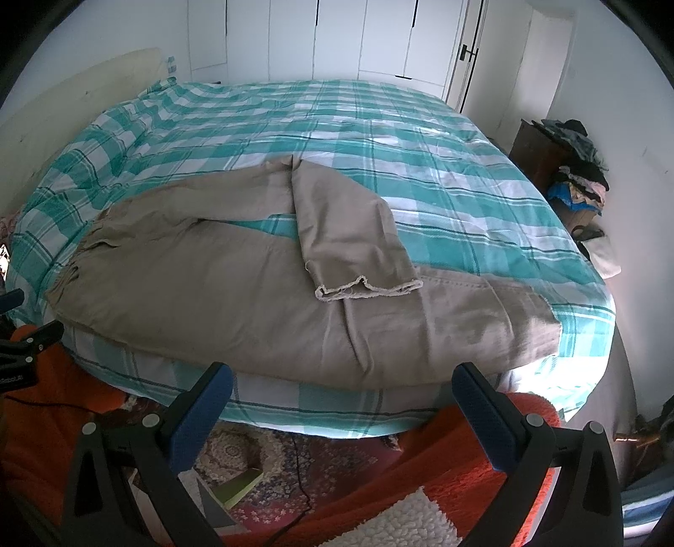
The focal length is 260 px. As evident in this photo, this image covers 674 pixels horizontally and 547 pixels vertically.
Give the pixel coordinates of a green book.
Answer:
(242, 486)

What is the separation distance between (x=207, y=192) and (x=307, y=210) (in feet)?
1.096

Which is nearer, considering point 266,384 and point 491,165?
point 266,384

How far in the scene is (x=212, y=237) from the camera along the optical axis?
0.549m

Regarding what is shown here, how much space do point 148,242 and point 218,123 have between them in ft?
3.383

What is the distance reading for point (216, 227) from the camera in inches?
22.61

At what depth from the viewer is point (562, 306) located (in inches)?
17.57

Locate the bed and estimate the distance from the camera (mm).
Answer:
(421, 177), 804 mm

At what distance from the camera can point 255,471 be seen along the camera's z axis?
0.793m

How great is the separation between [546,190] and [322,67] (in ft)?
9.918

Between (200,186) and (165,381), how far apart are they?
1.988 ft

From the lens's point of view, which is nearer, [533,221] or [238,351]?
[238,351]

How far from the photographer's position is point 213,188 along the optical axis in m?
0.691

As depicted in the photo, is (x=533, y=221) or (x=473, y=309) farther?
(x=533, y=221)

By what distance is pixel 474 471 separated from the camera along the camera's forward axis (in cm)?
20.6

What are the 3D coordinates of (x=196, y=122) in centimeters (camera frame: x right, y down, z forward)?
(-89.0, -102.1, 117.6)

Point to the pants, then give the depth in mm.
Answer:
(261,294), 459 mm

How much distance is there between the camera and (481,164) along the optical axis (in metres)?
0.925

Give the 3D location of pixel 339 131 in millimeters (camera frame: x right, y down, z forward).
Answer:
(-4, -702, 1010)

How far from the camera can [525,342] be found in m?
0.399
